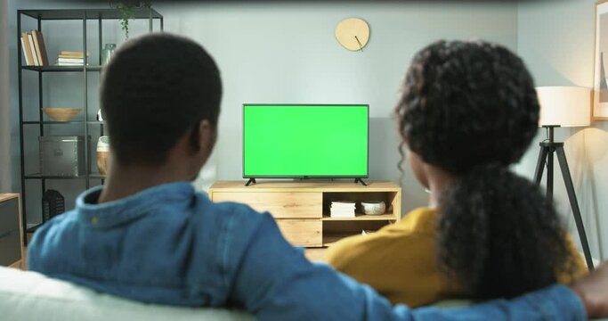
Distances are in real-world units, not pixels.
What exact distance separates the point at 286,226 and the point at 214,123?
3373mm

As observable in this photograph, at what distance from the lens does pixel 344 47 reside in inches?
179

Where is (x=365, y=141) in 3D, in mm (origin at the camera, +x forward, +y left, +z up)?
(4238, -493, 154)

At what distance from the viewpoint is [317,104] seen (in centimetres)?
425

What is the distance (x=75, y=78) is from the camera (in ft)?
14.8

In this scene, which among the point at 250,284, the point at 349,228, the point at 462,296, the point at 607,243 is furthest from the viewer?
the point at 349,228

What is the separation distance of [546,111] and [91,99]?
3.58 m

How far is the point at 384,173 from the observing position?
4637mm

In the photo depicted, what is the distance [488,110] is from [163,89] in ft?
1.34

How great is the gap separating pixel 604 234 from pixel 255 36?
3059mm

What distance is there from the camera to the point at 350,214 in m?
4.11

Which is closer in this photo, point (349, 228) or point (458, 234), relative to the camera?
point (458, 234)

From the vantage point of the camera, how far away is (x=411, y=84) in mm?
694

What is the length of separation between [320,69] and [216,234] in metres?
4.06

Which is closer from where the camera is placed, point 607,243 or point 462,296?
point 462,296

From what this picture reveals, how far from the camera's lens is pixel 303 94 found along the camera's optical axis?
457cm

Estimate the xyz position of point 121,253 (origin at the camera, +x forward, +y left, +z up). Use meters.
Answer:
(0.64, 0.22, -0.11)

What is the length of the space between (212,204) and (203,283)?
0.09 meters

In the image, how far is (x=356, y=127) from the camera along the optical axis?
425 centimetres

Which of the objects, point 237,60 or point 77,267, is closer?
point 77,267

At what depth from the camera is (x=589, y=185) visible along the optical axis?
3576 millimetres

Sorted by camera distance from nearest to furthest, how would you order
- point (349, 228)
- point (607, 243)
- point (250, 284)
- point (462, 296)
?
point (250, 284), point (462, 296), point (607, 243), point (349, 228)

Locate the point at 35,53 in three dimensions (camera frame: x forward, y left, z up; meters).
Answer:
(4.14, 2.11, 0.84)
